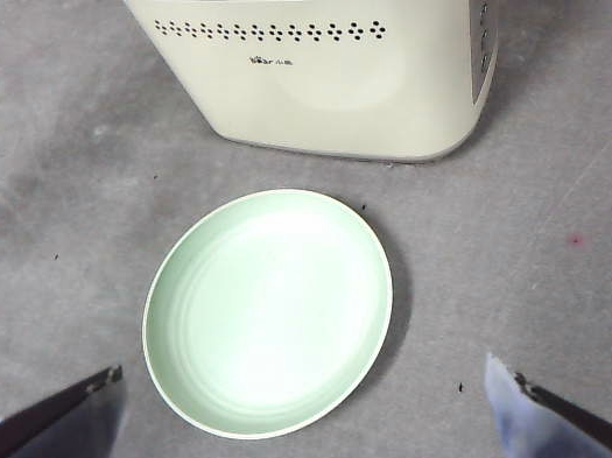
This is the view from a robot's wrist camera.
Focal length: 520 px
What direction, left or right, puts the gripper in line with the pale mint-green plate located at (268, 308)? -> left
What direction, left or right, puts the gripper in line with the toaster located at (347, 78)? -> right
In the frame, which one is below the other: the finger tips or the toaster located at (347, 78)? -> the finger tips
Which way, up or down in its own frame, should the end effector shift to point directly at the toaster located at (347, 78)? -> up
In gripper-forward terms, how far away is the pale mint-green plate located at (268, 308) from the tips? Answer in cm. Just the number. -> 26.5
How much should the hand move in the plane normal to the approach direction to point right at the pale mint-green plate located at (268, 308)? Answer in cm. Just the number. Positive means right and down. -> (-3.4, 10.1)
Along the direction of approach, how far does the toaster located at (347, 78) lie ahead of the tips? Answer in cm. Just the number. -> 25.7
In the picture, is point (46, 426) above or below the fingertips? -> below
